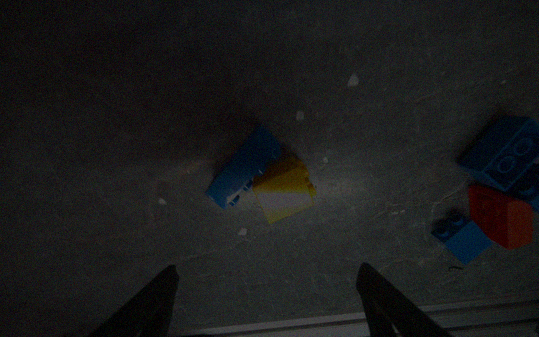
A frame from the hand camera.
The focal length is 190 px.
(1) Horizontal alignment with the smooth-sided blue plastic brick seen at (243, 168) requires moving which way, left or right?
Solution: left
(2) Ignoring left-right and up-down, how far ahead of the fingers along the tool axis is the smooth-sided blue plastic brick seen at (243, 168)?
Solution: 6.0 cm
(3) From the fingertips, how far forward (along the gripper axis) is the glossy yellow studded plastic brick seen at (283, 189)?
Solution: 5.7 cm
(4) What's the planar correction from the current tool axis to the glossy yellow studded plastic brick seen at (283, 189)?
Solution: right: 1.3 cm, up: 1.0 cm
